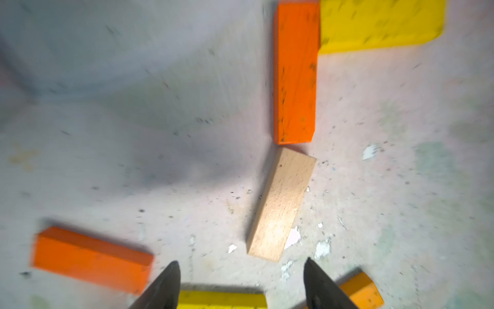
* **lateral correction for the yellow block at column 379, row 24:** Right: 9 cm
* **the orange block at column 294, row 72 distance from lens:** 12 cm
* **the tan block at column 282, row 205 along-axis offset from the gripper tips:** 5 cm
* **side offset from the jaws to the orange block at column 294, row 72:** Right: 4 cm
* **sideways alignment to the tan block at column 282, row 205:** Right: 3 cm
* **the orange block at column 294, row 72 up/down from approach axis (gripper frame):** Up: 9 cm
